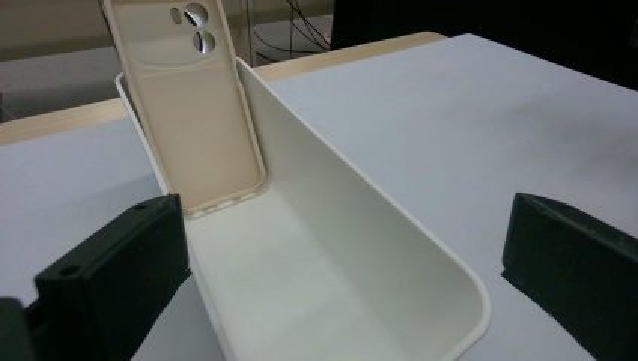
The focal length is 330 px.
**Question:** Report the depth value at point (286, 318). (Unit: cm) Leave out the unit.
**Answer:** 20.8

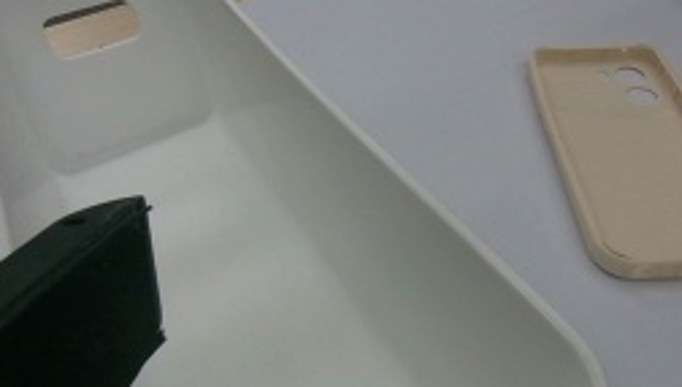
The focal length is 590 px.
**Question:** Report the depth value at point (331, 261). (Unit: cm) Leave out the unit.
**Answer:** 24.3

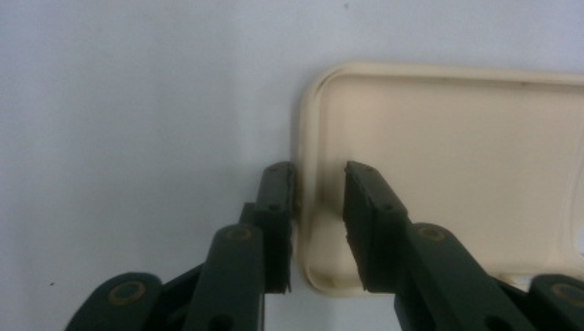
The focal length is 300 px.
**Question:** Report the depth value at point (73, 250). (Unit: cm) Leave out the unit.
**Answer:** 10.4

